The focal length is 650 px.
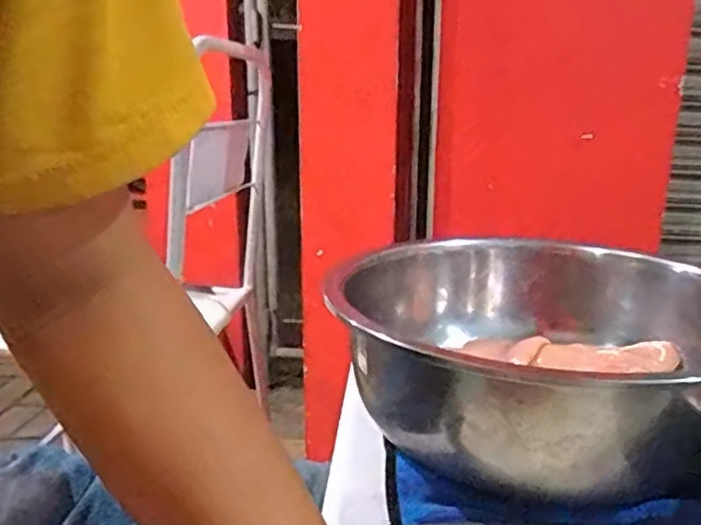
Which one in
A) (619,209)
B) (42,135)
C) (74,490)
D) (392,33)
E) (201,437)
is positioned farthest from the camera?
(619,209)

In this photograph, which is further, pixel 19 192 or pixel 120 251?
pixel 120 251

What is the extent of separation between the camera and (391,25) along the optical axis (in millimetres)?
917

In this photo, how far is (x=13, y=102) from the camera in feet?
0.815

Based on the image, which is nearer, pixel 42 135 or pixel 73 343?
pixel 42 135

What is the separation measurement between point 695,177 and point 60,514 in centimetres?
117.9

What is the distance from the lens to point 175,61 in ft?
0.921

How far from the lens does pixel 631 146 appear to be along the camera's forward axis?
3.746ft

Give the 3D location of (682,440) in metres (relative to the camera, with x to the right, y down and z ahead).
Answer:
(0.226, 0.121, 0.408)

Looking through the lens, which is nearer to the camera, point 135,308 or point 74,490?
point 135,308

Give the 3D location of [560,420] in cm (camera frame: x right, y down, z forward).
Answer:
(12.5, 9.4, 36.9)

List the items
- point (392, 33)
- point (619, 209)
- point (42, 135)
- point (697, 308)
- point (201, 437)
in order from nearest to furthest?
point (42, 135)
point (201, 437)
point (697, 308)
point (392, 33)
point (619, 209)

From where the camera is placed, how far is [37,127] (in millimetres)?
255

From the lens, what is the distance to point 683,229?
1249 mm

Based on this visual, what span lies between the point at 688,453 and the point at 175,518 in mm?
326

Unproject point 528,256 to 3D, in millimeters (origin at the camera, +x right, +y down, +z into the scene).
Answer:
(191, -6, 676)

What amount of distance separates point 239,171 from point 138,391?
0.776 meters

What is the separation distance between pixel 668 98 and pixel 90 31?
1027 mm

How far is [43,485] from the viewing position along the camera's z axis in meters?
0.420

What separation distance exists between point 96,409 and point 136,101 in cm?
13.3

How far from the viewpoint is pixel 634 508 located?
399 mm

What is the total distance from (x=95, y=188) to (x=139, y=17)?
6.7 centimetres

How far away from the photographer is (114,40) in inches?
10.34
